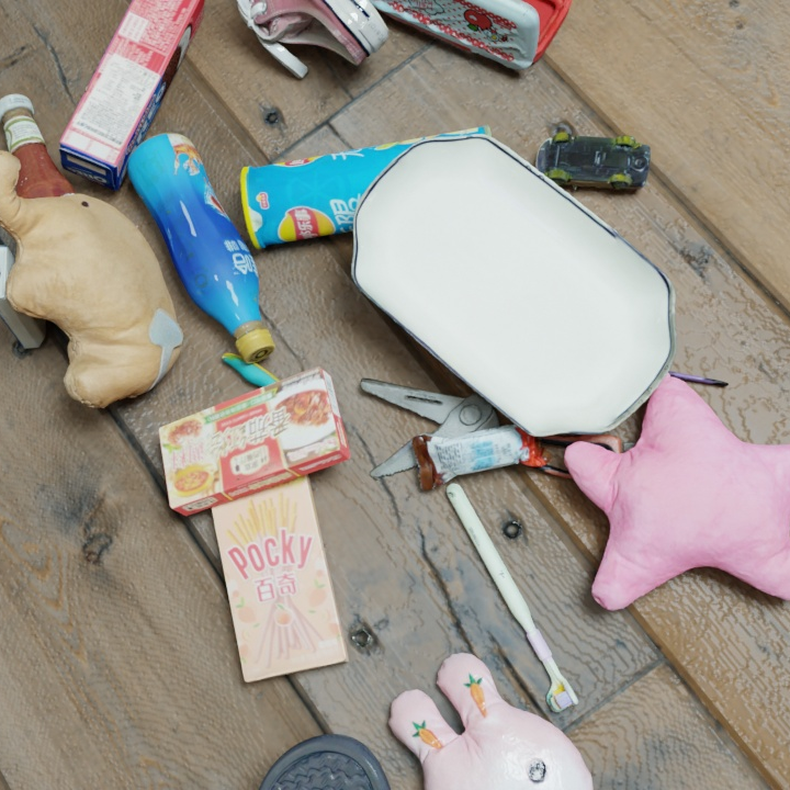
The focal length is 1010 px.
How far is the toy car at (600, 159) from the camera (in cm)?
84.1
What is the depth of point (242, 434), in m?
0.80
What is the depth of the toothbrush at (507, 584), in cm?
78.2
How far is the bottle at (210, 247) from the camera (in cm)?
87.5
